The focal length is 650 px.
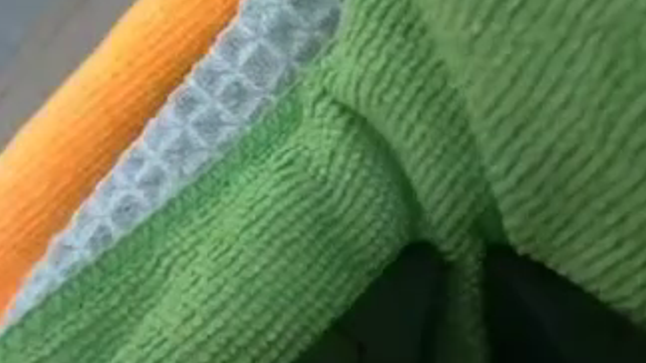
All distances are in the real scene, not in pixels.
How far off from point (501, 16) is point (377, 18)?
2.0cm

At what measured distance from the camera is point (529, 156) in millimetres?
88

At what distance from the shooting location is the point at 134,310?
0.111m

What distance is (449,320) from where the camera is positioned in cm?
9.8

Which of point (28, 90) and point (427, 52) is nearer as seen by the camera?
point (427, 52)

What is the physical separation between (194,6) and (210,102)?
0.85 inches

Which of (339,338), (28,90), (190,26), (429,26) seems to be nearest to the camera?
(339,338)

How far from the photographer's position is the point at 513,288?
0.281 ft

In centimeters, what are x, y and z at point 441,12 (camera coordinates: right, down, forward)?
(1.7, -2.4, 9.1)

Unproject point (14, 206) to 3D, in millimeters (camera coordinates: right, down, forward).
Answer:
(-59, 5, 132)

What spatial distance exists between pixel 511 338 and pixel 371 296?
2.1cm

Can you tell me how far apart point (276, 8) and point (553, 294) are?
0.213ft

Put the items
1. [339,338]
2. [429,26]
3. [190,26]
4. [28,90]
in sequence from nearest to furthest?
[339,338]
[429,26]
[190,26]
[28,90]

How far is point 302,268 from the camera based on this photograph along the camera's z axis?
102 mm

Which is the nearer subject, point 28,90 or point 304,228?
point 304,228

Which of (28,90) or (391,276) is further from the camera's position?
(28,90)

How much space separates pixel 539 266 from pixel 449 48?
34 millimetres

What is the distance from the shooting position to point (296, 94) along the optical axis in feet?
0.360

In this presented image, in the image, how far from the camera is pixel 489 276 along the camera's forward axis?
9.6 centimetres

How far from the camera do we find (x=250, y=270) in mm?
103

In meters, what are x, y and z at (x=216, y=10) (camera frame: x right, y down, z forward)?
(-0.019, -0.031, 0.121)

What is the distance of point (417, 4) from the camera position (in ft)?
0.313

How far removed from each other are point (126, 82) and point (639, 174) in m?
0.092
